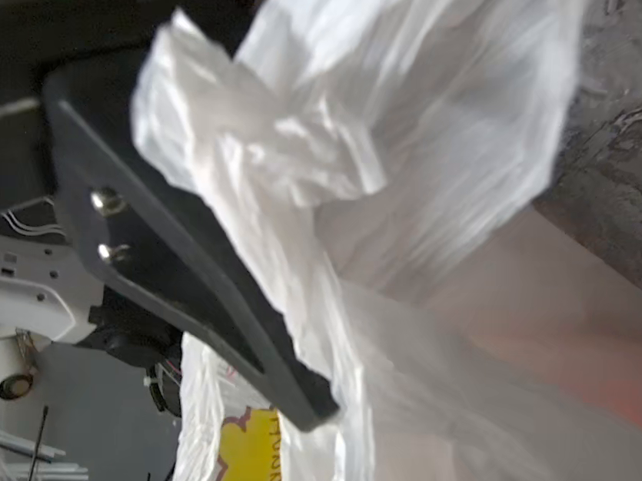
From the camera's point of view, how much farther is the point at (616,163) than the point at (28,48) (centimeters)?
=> 23.1 centimeters.
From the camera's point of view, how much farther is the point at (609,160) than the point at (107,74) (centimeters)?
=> 23.2 centimeters.
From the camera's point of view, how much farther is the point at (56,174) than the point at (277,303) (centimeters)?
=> 3.1 centimeters.
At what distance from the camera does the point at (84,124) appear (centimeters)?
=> 9.6 centimeters.
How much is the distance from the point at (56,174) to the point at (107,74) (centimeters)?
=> 2.7 centimeters.
